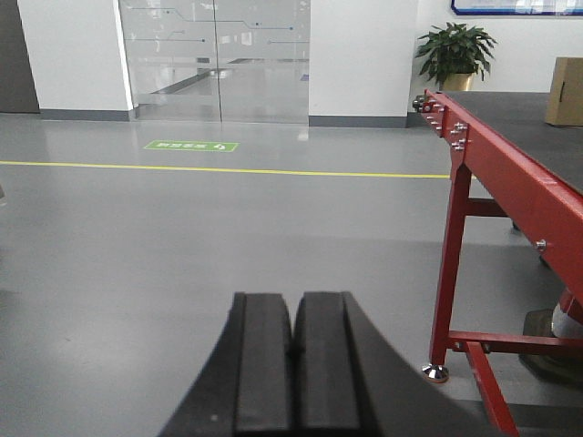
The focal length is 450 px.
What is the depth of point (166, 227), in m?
2.265
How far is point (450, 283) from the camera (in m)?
1.298
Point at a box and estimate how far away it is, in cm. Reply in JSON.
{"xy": [566, 99], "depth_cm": 108.9}
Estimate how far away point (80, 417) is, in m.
1.221
